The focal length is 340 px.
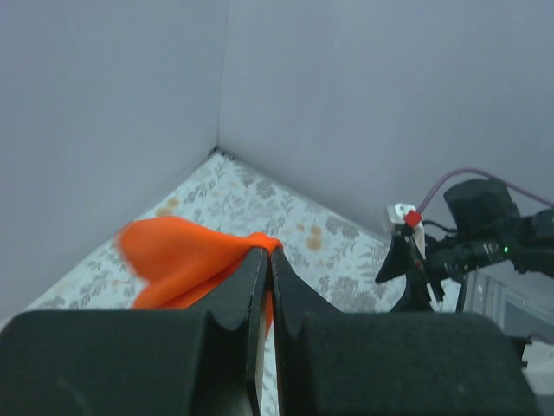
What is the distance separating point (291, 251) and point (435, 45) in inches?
19.28

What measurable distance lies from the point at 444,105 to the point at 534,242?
1.075 ft

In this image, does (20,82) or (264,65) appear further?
(264,65)

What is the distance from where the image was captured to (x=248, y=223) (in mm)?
812

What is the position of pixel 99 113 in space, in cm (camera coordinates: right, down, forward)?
(-28.3, -16.2, 55.6)

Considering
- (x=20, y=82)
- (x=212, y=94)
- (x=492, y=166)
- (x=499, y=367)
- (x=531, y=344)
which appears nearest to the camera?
(x=499, y=367)

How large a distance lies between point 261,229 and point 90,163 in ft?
1.269

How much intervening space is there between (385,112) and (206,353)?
73.8 centimetres

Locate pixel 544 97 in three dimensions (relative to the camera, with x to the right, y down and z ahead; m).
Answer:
(0.452, -0.187, 0.554)

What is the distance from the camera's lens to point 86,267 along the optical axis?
0.671 m

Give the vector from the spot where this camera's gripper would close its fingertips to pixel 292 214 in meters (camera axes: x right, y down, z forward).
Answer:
(0.056, -0.010, 0.703)

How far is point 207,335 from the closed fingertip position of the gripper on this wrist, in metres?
0.116

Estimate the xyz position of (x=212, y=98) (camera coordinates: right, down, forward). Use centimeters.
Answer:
(-14.3, -27.9, 84.1)

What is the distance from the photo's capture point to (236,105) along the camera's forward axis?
0.865 metres

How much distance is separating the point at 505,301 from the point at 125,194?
897 mm

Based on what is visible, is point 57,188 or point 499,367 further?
point 57,188

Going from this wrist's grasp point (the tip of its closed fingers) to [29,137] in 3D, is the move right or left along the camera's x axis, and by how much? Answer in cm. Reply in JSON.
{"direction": "left", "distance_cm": 33.5}

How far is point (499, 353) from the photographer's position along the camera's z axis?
3.1 centimetres

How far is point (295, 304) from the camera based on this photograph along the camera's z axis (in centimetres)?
8.1

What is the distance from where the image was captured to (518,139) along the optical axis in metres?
0.610

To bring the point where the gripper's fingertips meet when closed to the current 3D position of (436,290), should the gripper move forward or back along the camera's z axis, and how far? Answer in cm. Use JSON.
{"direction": "forward", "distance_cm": 34.3}

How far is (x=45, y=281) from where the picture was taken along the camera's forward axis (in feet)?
2.039

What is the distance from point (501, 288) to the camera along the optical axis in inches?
31.99

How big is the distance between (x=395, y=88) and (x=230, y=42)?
0.379m

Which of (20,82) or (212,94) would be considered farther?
(212,94)

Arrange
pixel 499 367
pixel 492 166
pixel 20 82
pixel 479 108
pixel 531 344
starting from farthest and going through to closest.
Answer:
pixel 492 166
pixel 479 108
pixel 531 344
pixel 20 82
pixel 499 367

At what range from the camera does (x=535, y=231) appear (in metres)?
0.412
